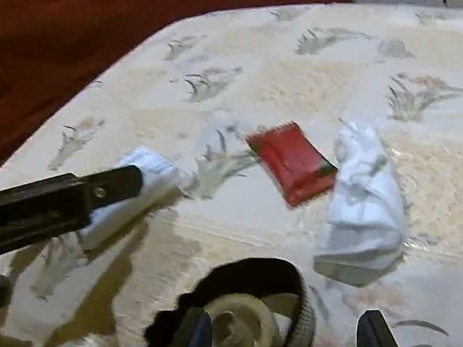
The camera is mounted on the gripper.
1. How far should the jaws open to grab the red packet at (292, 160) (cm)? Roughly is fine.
~3 centimetres
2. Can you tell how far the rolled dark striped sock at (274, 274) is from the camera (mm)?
~163 millimetres
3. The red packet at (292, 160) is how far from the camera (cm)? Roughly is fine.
~23 centimetres
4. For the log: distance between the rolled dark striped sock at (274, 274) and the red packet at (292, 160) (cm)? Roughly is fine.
~9 centimetres
